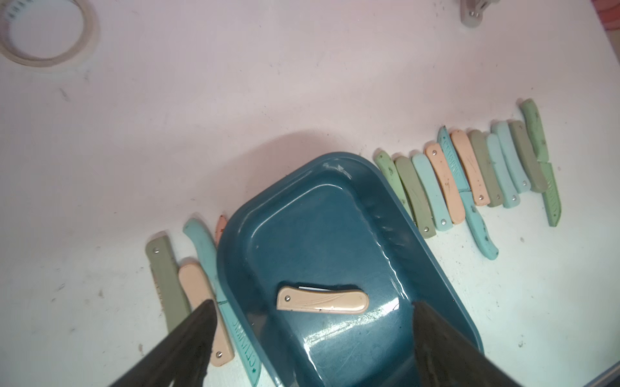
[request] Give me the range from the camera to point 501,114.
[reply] About 31.2 cm
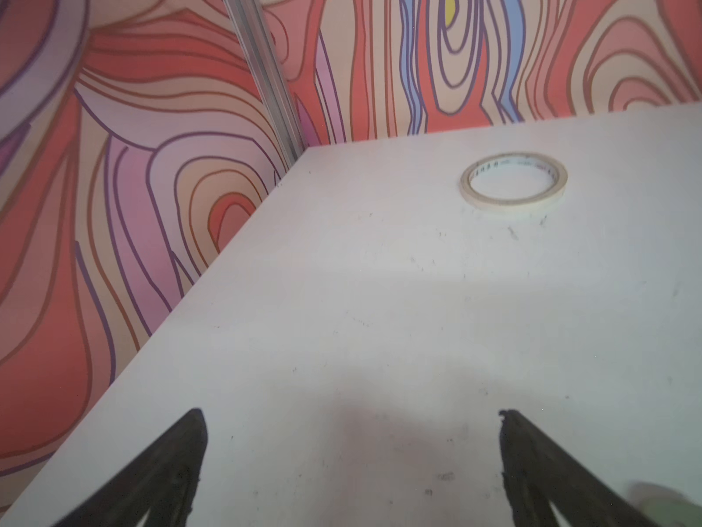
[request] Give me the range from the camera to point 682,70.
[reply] About 32.1 cm
